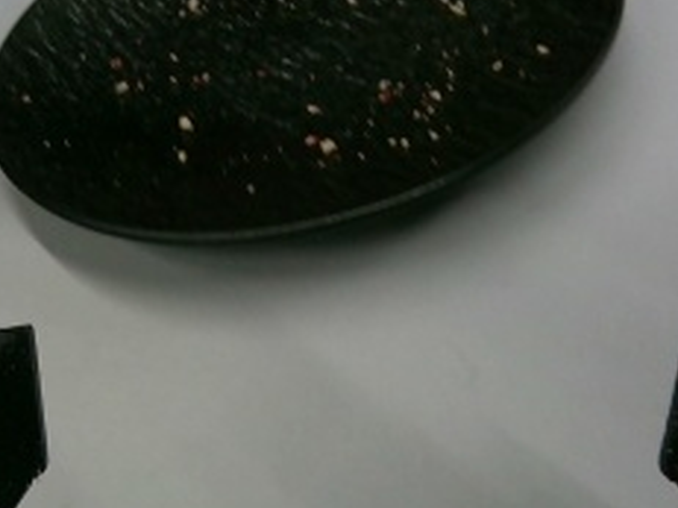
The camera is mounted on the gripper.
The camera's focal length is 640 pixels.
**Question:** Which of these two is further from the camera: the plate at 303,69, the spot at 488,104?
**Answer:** plate at 303,69

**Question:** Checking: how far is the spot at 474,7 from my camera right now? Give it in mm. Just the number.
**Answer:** 206

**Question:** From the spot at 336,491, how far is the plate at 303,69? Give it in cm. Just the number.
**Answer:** 13.5

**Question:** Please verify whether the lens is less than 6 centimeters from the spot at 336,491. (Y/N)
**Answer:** N.

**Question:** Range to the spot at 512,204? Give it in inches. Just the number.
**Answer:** 6.8

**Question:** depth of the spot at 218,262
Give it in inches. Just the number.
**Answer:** 6.9

